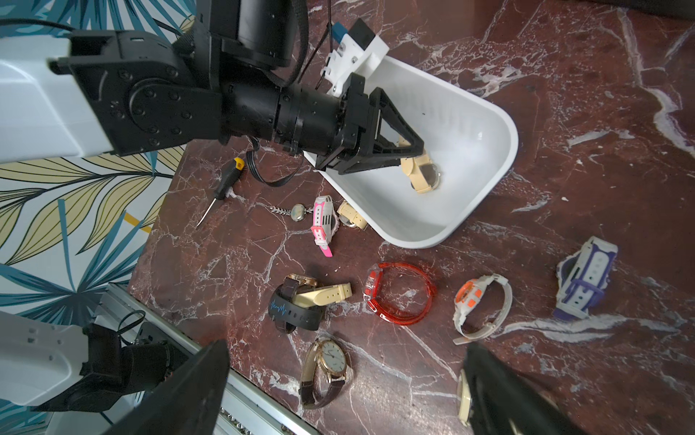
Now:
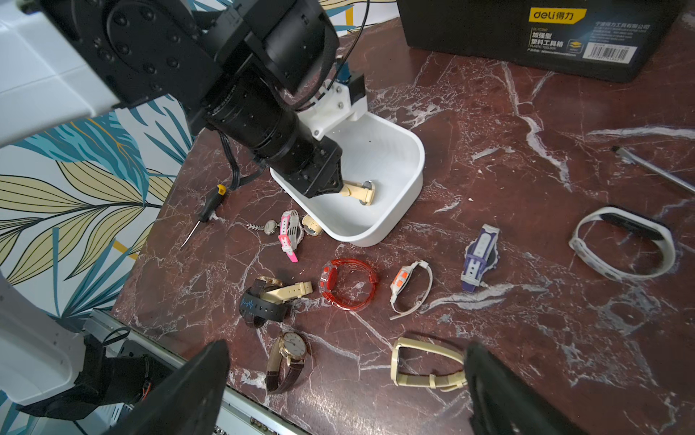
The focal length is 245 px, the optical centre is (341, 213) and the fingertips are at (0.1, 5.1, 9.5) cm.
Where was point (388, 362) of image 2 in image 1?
[451, 393]
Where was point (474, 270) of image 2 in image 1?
[581, 301]
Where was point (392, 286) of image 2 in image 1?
[459, 304]
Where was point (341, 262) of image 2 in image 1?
[390, 266]
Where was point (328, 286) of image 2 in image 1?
[374, 294]
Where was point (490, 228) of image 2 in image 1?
[604, 244]
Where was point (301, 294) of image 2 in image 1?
[340, 299]
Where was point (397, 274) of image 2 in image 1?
[465, 289]
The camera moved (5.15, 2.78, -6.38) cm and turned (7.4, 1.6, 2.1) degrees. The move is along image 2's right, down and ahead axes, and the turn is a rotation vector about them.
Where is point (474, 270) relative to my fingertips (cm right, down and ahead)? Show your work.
Same point in image 1: (581, 301)
Lens distortion: small
Without the rotation = (581, 301) rotated by (-7.4, -1.6, -2.1) degrees = (584, 326)
Shift in x = 584 - 474 = 110 px
Pixels from centre = 584 - 341 = 243 px
Depth = (focal length * move right - pixels from centre * move ahead) / shift = (245 * 5.15 - 243 * (-6.38)) / 110 = (1261.75 - (-1550.34)) / 110 = 2812.09 / 110 = 25.6 cm
Right of the camera ≈ 14.0 cm
Down from the camera ≈ 5.6 cm
Offset = (right, down, depth) - fingertips = (14.0, 5.6, 25.6) - (0.1, 5.1, 9.5) = (13.9, 0.5, 16.1) cm
If I closed now, would that point be between the fingertips? no
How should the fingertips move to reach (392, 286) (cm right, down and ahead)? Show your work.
Same point in image 1: (459, 304)
Lens distortion: small
Without the rotation = (459, 304) rotated by (-7.4, -1.6, -2.1) degrees = (461, 336)
Shift in x = 461 - 392 = 69 px
Pixels from centre = 461 - 341 = 120 px
Depth = (focal length * move right - pixels from centre * move ahead) / shift = (245 * 5.15 - 120 * (-6.38)) / 69 = (1261.75 - (-765.6)) / 69 = 2027.35 / 69 = 29.4 cm
Right of the camera ≈ 6.2 cm
Down from the camera ≈ 8.1 cm
Offset = (right, down, depth) - fingertips = (6.2, 8.1, 29.4) - (0.1, 5.1, 9.5) = (6.1, 3.0, 19.9) cm
If I closed now, would that point be between the fingertips? no
